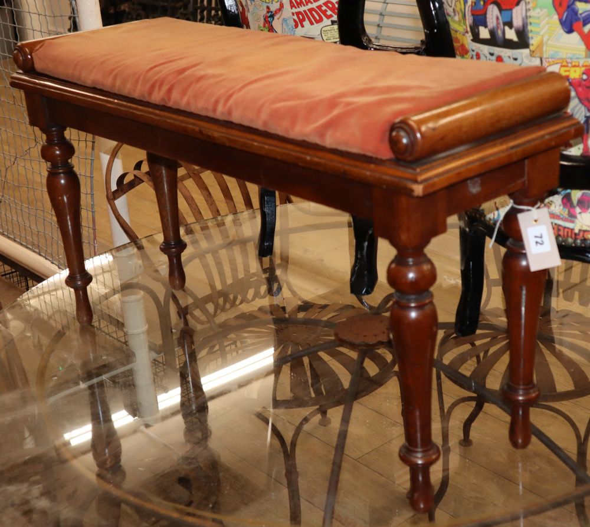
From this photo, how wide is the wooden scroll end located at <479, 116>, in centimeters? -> approx. 5.2 cm
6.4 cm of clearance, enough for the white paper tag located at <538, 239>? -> yes
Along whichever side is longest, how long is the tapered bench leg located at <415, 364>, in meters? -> approx. 0.352 m
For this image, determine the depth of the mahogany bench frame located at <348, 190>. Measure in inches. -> approx. 66.2 in
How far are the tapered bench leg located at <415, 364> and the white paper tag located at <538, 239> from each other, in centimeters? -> approx. 26.0 cm
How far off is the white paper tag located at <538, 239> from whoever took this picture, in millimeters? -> approx. 1780 mm
